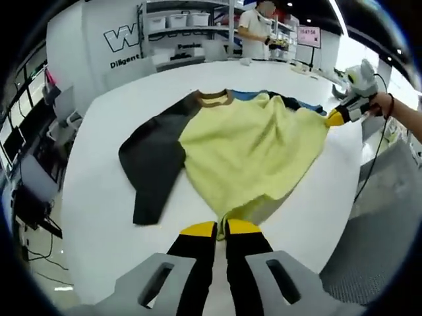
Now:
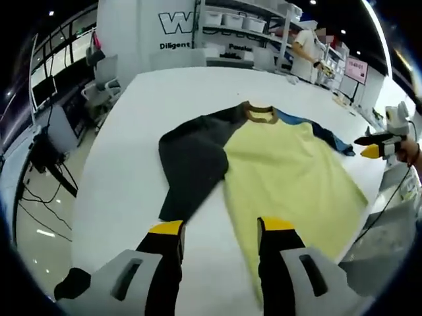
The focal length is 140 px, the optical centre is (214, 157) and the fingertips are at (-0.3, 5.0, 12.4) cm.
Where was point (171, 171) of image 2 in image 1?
[135, 176]
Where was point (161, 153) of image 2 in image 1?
[122, 163]
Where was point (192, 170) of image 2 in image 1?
[153, 169]
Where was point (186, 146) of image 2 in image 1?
[144, 149]
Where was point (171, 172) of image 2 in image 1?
[135, 178]
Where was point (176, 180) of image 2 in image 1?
[141, 183]
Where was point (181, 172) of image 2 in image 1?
[143, 175]
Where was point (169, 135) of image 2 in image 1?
[126, 144]
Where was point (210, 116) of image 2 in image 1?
[161, 115]
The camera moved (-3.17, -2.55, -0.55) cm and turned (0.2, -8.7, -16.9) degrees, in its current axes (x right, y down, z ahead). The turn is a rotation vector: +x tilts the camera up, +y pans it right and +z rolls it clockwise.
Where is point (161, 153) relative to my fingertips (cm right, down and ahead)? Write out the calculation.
Match in image 1: (122, 163)
Lens distortion: too large to triangulate
Depth ≈ 24.6 cm
Right of the camera ≈ -9.8 cm
Down from the camera ≈ -0.9 cm
Offset = (right, down, depth) - fingertips = (-9.8, -0.9, 24.6) - (-0.3, 5.0, 12.4) = (-9.5, -5.9, 12.2) cm
Is that point where the fingertips would close? no
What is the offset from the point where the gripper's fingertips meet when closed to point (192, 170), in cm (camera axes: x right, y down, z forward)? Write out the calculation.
Match in image 1: (153, 169)
Lens distortion: too large to triangulate
Depth ≈ 22.8 cm
Right of the camera = (x - centre x) * depth / focal length = (192 - 214) * 22.8 / 140 = -3.6 cm
Down from the camera = (y - centre y) * depth / focal length = (170 - 157) * 22.8 / 140 = 2.1 cm
Offset = (right, down, depth) - fingertips = (-3.6, 2.1, 22.8) - (-0.3, 5.0, 12.4) = (-3.3, -2.9, 10.4) cm
Is that point where the fingertips would close? no
